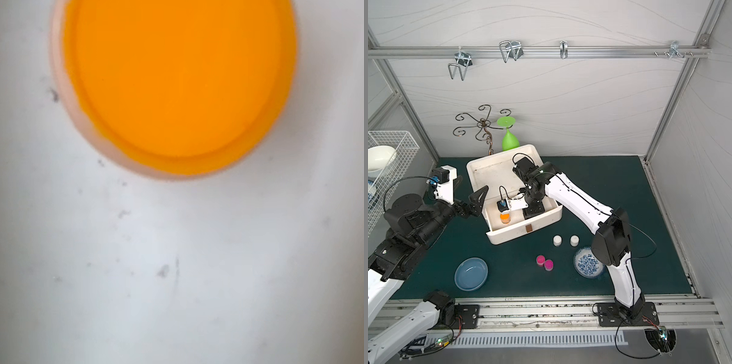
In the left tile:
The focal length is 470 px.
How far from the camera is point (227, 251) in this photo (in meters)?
0.106

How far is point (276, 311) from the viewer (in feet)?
0.355

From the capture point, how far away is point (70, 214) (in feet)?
0.335

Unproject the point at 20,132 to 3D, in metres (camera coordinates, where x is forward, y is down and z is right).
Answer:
(0.100, -0.010, -0.035)

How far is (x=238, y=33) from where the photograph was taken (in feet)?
0.221

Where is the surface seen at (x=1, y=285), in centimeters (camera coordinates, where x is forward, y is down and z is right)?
(10.1, 2.2, -4.0)

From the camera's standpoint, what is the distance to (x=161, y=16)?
2.57 inches

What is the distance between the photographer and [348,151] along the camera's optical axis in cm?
10.8

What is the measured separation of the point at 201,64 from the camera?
2.63 inches

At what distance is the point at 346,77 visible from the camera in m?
0.106

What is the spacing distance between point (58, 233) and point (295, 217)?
53 mm

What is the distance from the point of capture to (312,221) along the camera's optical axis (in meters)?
0.108

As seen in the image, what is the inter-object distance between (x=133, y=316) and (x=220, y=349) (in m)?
0.021

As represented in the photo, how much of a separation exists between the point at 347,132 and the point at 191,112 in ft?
0.175

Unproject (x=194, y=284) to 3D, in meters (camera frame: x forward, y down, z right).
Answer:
(0.106, 0.022, 0.003)
